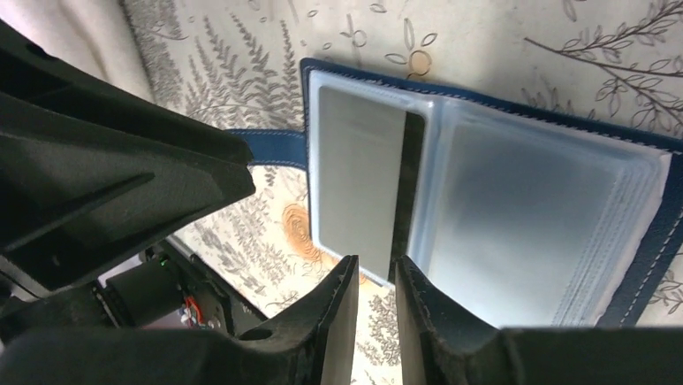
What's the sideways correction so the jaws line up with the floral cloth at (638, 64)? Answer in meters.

0.072m right

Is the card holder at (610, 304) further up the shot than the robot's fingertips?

No

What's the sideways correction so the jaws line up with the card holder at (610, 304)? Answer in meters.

0.077m right

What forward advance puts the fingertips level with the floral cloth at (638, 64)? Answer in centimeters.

Around 1.7cm

